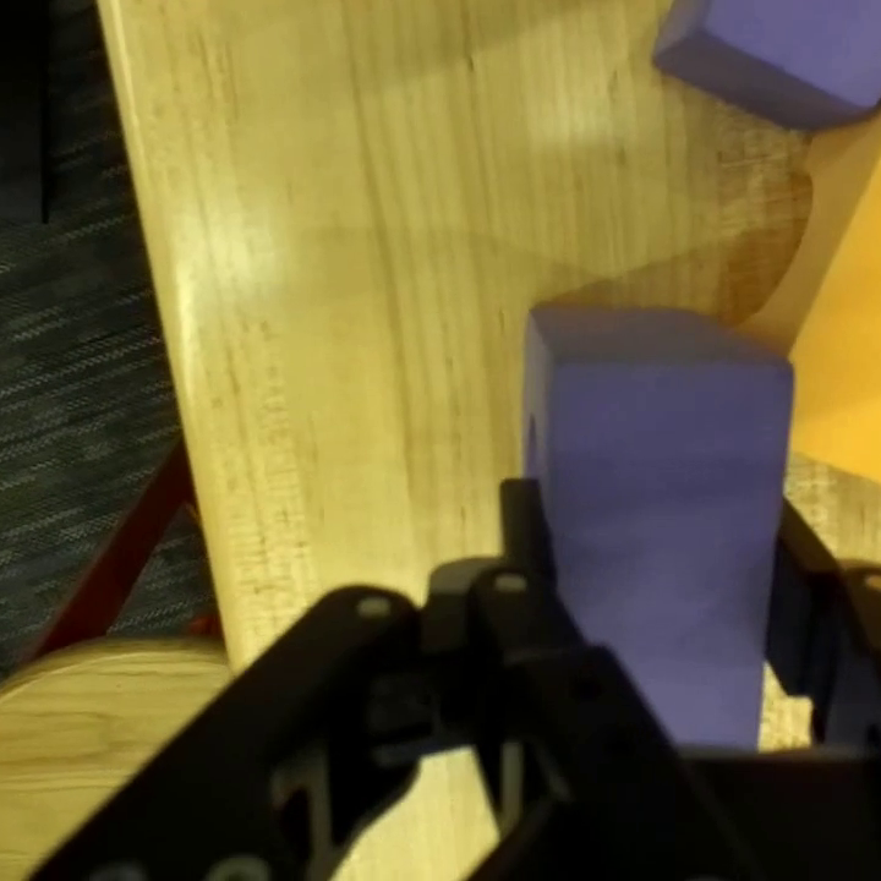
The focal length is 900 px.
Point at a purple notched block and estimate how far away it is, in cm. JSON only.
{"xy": [656, 395], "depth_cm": 13.7}
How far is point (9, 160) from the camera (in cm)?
105.8
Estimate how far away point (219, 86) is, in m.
0.195
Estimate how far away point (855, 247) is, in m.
0.174
